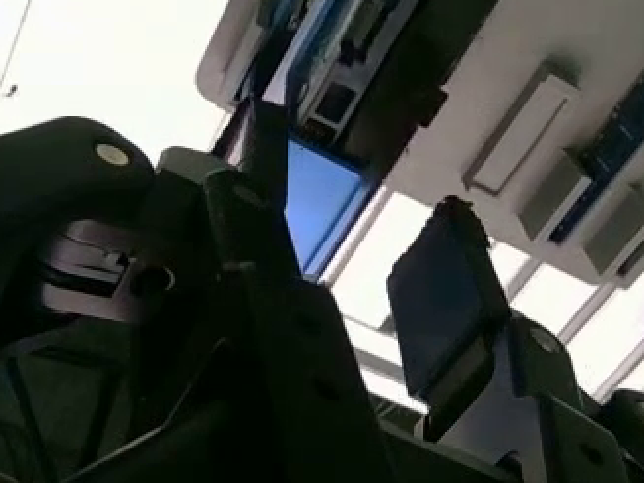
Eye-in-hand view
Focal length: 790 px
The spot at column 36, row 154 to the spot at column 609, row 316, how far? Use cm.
33.6 cm

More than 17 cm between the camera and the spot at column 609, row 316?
yes

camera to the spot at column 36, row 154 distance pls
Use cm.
9.7 cm

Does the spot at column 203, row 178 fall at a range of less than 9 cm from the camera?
no

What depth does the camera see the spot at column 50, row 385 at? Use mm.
1371 mm

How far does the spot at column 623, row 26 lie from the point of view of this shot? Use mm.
300 mm

